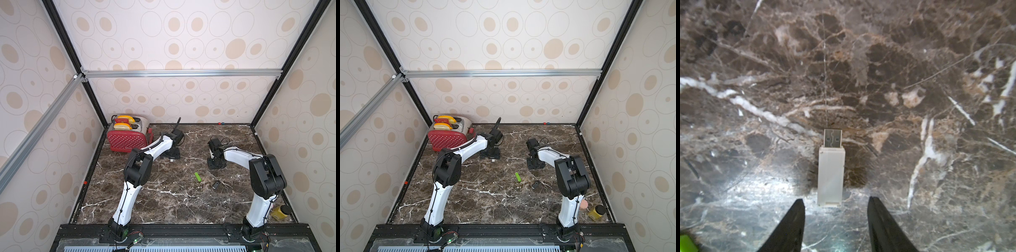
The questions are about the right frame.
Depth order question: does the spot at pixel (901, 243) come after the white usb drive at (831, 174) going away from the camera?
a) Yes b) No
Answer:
b)
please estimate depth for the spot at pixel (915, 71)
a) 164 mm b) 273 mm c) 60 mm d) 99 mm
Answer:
d)
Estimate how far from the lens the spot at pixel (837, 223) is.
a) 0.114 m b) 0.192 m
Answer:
a)
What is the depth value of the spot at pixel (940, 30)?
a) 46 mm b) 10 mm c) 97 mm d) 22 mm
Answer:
c)
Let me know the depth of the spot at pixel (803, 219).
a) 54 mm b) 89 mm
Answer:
b)
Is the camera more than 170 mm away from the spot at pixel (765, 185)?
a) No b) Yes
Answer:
a)
